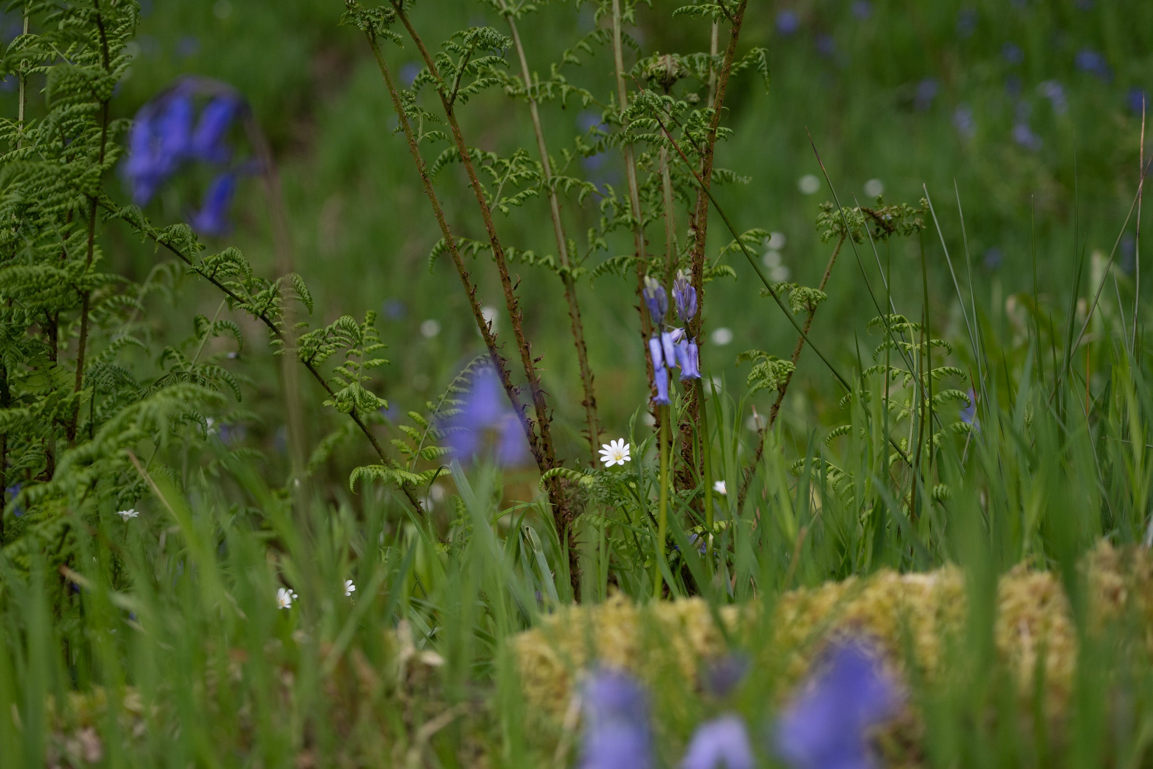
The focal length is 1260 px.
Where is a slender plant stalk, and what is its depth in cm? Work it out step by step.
Location: (562, 253)
Endpoints: (510, 14), (596, 463)
Apparent span = √((596 - 510)² + (463 - 14)²) = 457 px
Real span ≈ 31.1 cm
Distance from the camera = focal length × real span / apparent span = 1260 × 31.1 / 457 = 85.7 cm
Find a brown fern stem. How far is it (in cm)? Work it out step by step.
Location: (783, 390)
Endpoints: (737, 507), (843, 235)
Apparent span = √((843 - 737)² + (507 - 235)²) = 292 px
Real span ≈ 19.5 cm
Distance from the camera = focal length × real span / apparent span = 1260 × 19.5 / 292 = 84.1 cm
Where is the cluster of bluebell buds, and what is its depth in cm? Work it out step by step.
Location: (673, 338)
Endpoints: (671, 401), (677, 272)
Apparent span = √((677 - 671)² + (401 - 272)²) = 129 px
Real span ≈ 7.3 cm
Distance from the camera = focal length × real span / apparent span = 1260 × 7.3 / 129 = 71.3 cm
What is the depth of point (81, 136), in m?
0.77
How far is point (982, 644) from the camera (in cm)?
52.4
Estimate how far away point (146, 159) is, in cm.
75.9
